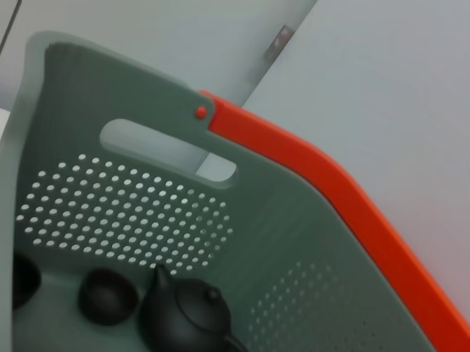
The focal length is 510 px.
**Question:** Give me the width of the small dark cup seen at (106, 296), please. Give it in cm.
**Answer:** Somewhere near 4.7 cm.

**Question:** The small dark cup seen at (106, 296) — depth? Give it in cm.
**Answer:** Somewhere near 41.3 cm.

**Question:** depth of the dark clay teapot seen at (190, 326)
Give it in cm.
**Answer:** 40.0 cm, roughly.

